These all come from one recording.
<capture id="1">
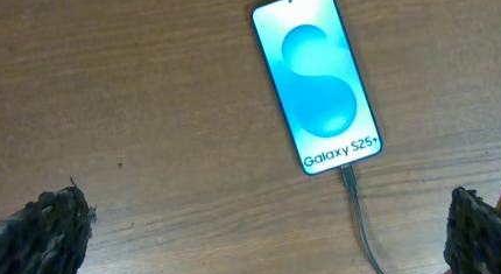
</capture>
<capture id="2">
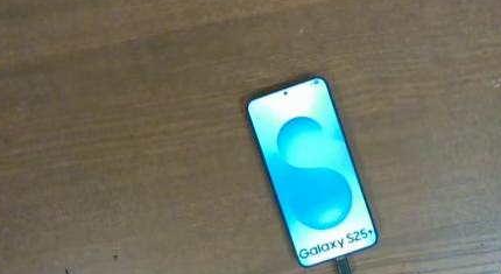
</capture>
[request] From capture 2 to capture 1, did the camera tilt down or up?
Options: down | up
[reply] down
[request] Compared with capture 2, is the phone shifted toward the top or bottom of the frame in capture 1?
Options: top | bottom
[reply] top
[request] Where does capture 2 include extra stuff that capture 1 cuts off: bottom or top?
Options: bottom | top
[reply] top
